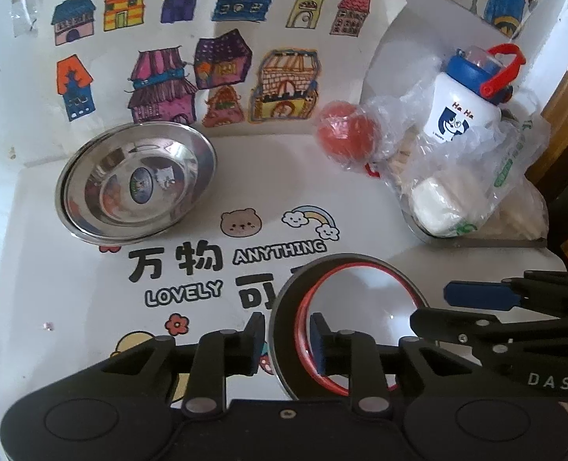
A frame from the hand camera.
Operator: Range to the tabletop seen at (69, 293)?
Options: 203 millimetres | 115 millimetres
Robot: 203 millimetres
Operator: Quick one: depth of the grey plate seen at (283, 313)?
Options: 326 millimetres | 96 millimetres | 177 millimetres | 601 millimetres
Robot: 177 millimetres
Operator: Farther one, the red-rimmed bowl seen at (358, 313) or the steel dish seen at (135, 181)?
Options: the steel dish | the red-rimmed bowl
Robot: the steel dish
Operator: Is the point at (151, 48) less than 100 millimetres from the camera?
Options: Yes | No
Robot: No
